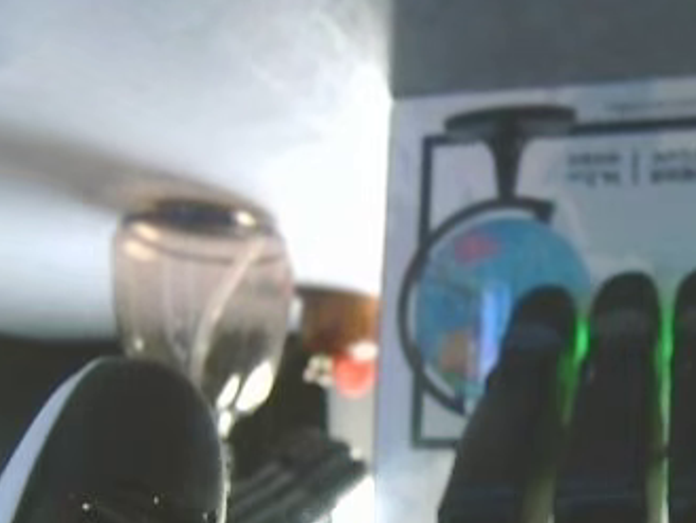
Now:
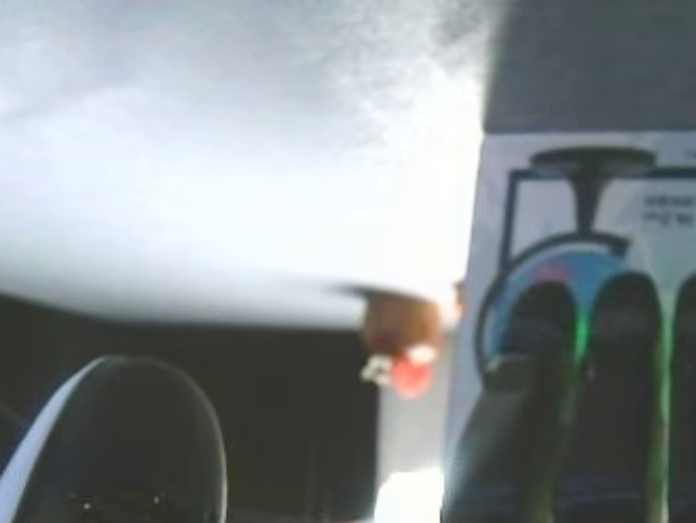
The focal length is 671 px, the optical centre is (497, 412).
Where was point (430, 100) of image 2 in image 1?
[329, 62]
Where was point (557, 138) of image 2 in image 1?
[470, 99]
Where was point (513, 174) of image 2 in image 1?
[426, 141]
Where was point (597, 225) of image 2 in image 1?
[519, 189]
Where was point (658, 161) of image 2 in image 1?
[579, 118]
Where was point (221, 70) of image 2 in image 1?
[97, 41]
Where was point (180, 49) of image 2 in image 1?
[48, 18]
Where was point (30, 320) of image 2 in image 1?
out of view
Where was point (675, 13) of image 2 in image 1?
out of view
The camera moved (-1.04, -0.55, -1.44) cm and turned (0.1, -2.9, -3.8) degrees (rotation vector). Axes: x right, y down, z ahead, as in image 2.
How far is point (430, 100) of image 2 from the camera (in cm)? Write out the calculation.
In image 1: (329, 62)
Lens distortion: small
Corrected for the turn = (329, 62) rotated by (-0.1, 2.9, 3.8) degrees = (388, 58)
Disparity in x = 388 - 430 = -42 px
Pixels from centre = 388 - 497 = -109 px
Depth = (focal length * move right - pixels from centre * move ahead) / disparity = (671 * (-1.04) - (-109) * (-1.44)) / (-42) = (-697.84 - 156.96) / (-42) = -854.8 / (-42) = 20.4 cm
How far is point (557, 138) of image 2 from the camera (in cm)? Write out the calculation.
In image 1: (470, 99)
Lens distortion: small
Corrected for the turn = (470, 99) rotated by (-0.1, 2.9, 3.8) degrees = (525, 100)
Disparity in y = 100 - 138 = -38 px
Pixels from centre = 100 - 412 = -312 px
Depth = (focal length * move down - pixels from centre * move ahead) / disparity = (671 * (-0.55) - (-312) * (-1.44)) / (-38) = (-369.05 - 449.28) / (-38) = -818.33 / (-38) = 21.5 cm
